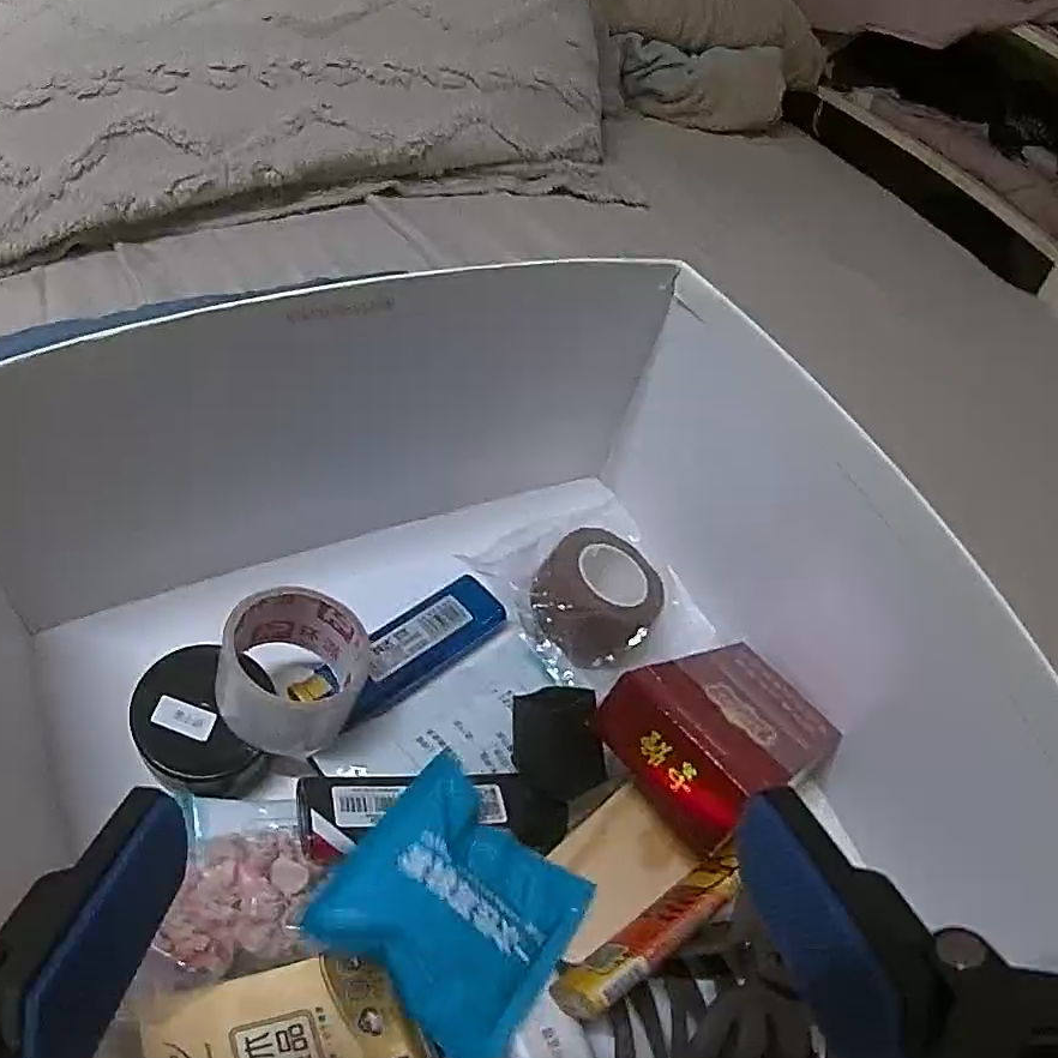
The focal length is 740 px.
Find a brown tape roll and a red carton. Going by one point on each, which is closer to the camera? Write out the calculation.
Brown tape roll: at (590, 588), depth ≈ 25.8 cm
Red carton: at (716, 732), depth ≈ 20.2 cm
Comparison: 20.2 < 25.8
Closer: red carton
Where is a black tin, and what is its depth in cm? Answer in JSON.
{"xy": [188, 720], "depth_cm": 21.8}
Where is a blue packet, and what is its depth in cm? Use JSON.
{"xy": [452, 912], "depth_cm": 17.5}
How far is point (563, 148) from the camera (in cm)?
56.9
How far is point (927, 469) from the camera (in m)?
0.427
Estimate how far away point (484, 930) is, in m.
0.175
